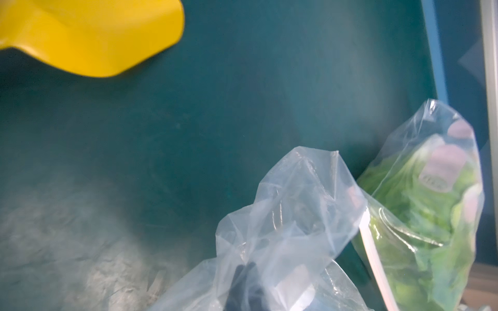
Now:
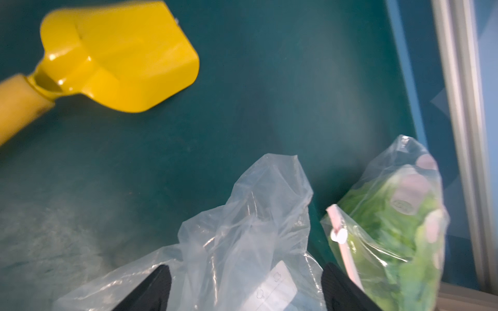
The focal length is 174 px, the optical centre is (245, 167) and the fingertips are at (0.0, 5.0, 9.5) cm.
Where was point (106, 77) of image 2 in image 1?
[49, 23]
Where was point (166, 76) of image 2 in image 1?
[139, 28]
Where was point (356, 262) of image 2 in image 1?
[378, 247]
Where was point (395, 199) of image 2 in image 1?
[425, 175]
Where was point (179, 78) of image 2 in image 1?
[159, 33]
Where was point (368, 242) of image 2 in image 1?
[396, 226]
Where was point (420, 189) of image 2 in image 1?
[455, 161]
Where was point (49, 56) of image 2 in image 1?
out of view
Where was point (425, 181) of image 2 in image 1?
[460, 152]
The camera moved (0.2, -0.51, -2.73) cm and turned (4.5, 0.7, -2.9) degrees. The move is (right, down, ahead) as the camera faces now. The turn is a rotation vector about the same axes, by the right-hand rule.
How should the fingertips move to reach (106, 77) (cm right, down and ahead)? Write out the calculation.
Match in image 1: (49, 23)
Lens distortion: small
Corrected for the turn = (49, 23) rotated by (-4.5, -0.7, 2.9) degrees = (63, 34)
Shift in x = 63 - 106 = -43 px
Pixels from centre = 63 - 245 = -182 px
Depth = (focal length × move right - pixels from centre × move ahead) / shift = (174 × 0.2 - (-182) × (-2.73)) / (-43) = (34.8 - 496.86) / (-43) = -462.06 / (-43) = 10.7 cm
Right of the camera ≈ -8.5 cm
Down from the camera ≈ -5.2 cm
From the fingertips = (right, down, depth) - fingertips = (-8.5, -5.2, 10.7) - (0.0, 5.0, 9.5) = (-8.5, -10.2, 1.2) cm
Between the fingers? no
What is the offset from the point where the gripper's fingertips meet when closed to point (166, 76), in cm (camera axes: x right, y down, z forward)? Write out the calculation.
Match in image 1: (139, 28)
Lens distortion: small
Corrected for the turn = (139, 28) rotated by (-4.5, -0.7, 2.9) degrees = (149, 43)
Shift in y = 43 - 76 = -33 px
Pixels from centre = 43 - 167 = -124 px
Depth = (focal length × move down - pixels from centre × move ahead) / shift = (174 × (-0.51) - (-124) × (-2.73)) / (-33) = (-88.74 - 338.52) / (-33) = -427.26 / (-33) = 12.9 cm
Right of the camera ≈ -5.9 cm
Down from the camera ≈ -6.4 cm
From the fingertips = (right, down, depth) - fingertips = (-5.9, -6.4, 12.9) - (0.0, 5.0, 9.5) = (-5.9, -11.4, 3.4) cm
Between the fingers? no
